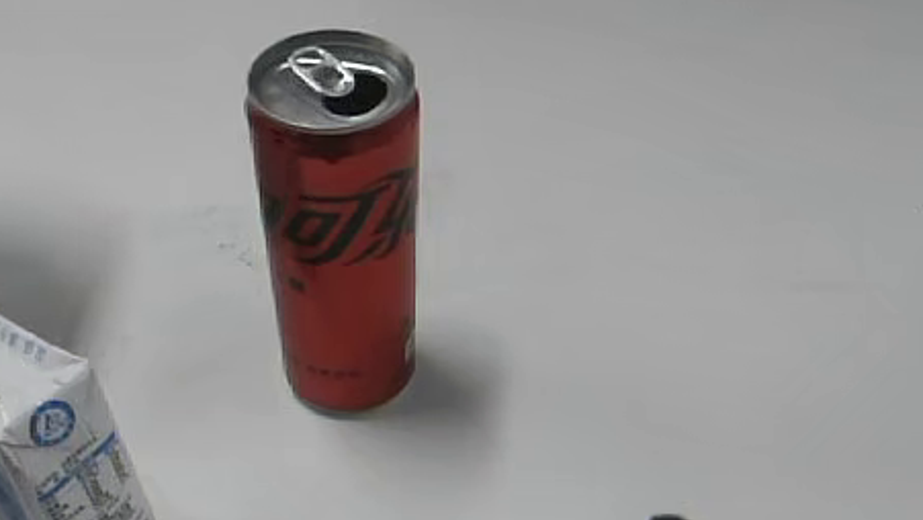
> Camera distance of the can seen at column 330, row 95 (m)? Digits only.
0.303
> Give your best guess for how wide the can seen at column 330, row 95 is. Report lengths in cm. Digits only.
5.0
